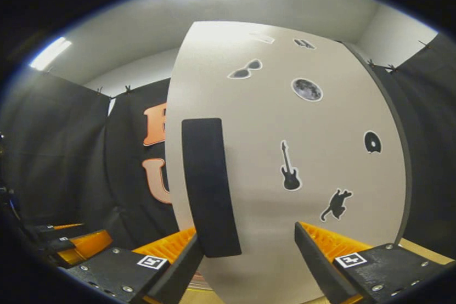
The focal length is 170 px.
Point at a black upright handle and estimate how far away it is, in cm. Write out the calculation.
Location: (208, 186)
Endpoints: (186, 191), (228, 184)
Size in pixels = √((228 - 186)² + (191 - 184)²) = 43 px
Actual size ≈ 3.3 cm
Distance from the camera = focal length × actual size / size in pixels = 170 × 3.3 / 43 = 13.0 cm
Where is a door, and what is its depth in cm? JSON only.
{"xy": [282, 176], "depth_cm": 18.0}
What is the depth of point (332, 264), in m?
0.072
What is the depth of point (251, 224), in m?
0.163
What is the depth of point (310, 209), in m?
0.178
